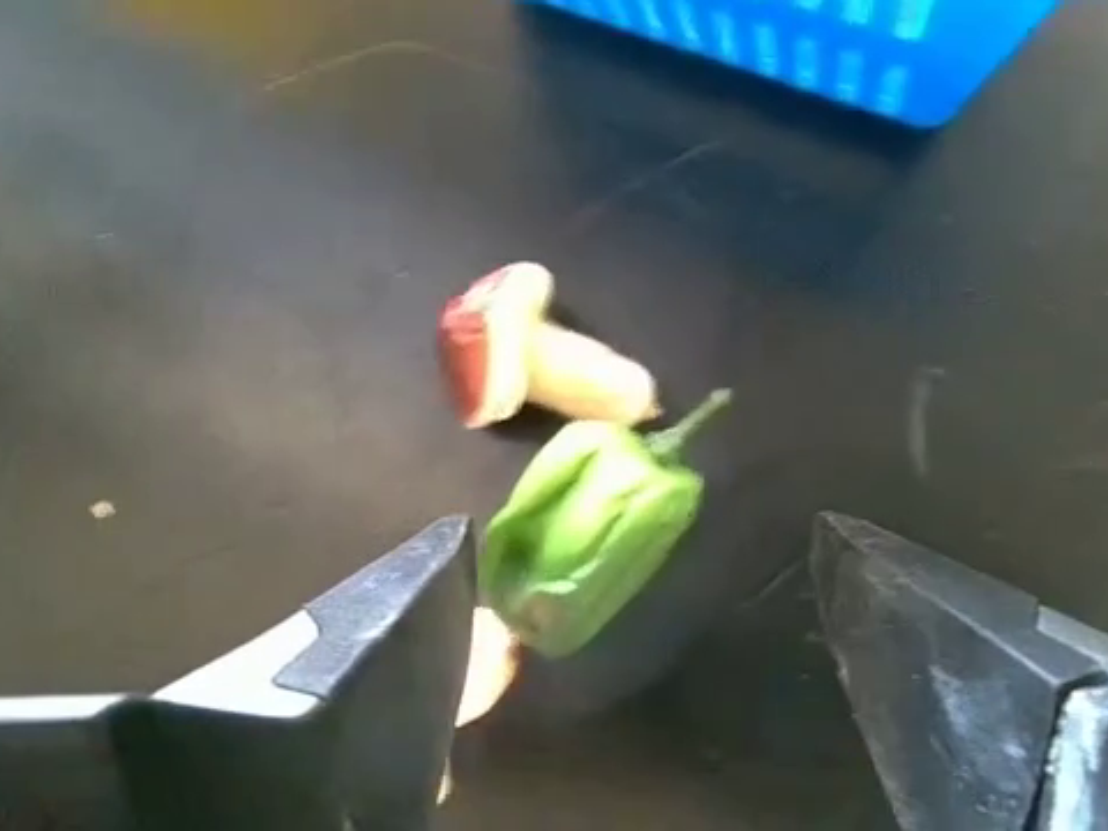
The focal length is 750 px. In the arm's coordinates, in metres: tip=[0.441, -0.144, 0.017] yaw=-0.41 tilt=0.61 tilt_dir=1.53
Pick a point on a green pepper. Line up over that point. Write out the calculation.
Green pepper: pixel (589, 532)
Going straight down, the gripper lands at: (662, 545)
Gap right in the image ≈ -0.010 m
Gap up in the image ≈ 0.001 m
Image right, in the arm's axes = (cos(yaw), sin(yaw)) = (cos(-0.41), sin(-0.41)) = (0.917, -0.399)
Image up, in the arm's axes = (-sin(yaw), cos(yaw)) = (0.399, 0.917)
Move = gap right × image right + gap up × image up = -0.010 × (0.917, -0.399) + 0.001 × (0.399, 0.917) = (-0.009, 0.005) m
New position = tip + move = (0.441, -0.144) + (-0.009, 0.005) = (0.432, -0.139) m
Length of the move = √((-0.009)² + 0.005²) = 0.010 m
Already lined up (within 0.02 m)? 0.010 < 0.02, so yes
